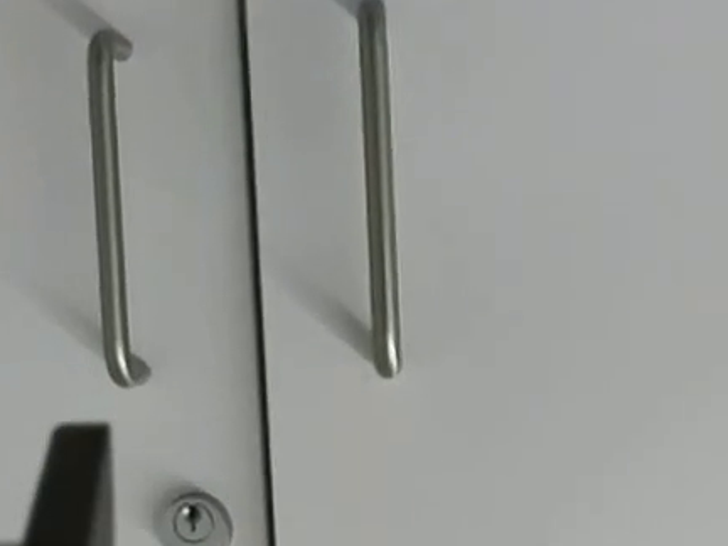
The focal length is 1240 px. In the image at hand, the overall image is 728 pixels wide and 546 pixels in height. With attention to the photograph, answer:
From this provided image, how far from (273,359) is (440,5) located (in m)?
0.12

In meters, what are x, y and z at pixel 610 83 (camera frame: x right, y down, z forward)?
(0.071, -0.055, 0.378)

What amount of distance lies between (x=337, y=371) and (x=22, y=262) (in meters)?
0.11

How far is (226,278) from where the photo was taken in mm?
389

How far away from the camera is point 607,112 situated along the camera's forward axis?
378 millimetres

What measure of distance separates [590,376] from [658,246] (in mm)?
43

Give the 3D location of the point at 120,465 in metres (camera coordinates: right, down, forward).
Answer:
(-0.079, 0.063, 0.393)

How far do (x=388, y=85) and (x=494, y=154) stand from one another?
38 millimetres

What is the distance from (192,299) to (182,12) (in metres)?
0.09

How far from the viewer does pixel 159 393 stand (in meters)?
0.39

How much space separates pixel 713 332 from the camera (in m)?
0.38

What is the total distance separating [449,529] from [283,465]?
54 millimetres

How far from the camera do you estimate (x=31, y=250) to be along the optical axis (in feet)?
1.29

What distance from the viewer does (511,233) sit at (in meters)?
0.38

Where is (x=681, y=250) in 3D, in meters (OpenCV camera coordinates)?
(0.091, -0.006, 0.377)

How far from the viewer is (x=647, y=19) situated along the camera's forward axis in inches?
14.83

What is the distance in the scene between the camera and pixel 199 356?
390 millimetres

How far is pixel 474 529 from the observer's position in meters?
0.38
